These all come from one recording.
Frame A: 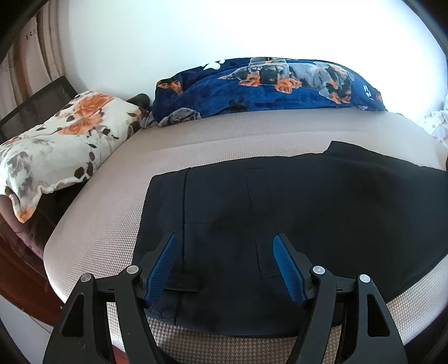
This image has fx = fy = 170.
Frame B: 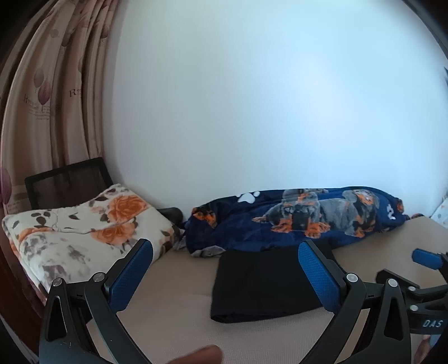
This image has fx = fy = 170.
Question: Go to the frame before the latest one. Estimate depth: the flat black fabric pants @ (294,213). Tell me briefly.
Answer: Around 0.151 m.

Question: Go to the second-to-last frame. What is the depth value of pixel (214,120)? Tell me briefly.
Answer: 0.434 m or so.

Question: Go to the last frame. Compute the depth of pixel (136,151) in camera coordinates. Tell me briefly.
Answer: Around 0.705 m.

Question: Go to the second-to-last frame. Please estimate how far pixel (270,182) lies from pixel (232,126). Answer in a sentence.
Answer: I get 0.250 m.

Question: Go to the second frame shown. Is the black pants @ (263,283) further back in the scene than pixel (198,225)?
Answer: no

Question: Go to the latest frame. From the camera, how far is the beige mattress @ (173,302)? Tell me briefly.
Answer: About 0.326 m.

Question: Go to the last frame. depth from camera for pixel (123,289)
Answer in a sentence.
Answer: Pixel (123,289) sits about 0.068 m away.

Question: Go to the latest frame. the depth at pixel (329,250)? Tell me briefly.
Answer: About 0.353 m from the camera.

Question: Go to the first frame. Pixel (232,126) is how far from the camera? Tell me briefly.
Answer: Around 0.377 m.

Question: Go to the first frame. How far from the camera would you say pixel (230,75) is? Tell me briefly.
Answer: 0.418 m or so.

